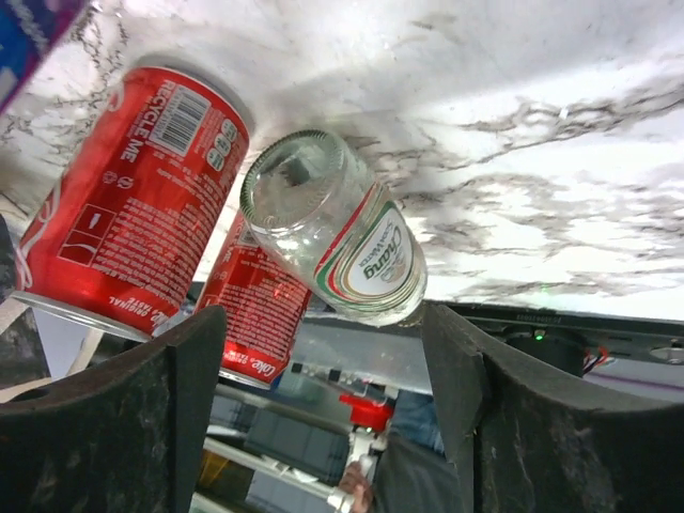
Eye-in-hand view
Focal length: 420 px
Estimate the distance between the camera and pixel 165,346.
Answer:
about 4.0 in
Quick one: pixel 553,245 nearer the lens than pixel 239,94?
Answer:
no
For this image, determine the depth of pixel 468,139.
Answer:
about 7.2 in
What's the straight distance from pixel 447,480 over to pixel 553,245?
Answer:
about 35.0 in
What's the distance from my viewpoint to pixel 367,277?
Answer:
about 7.4 in
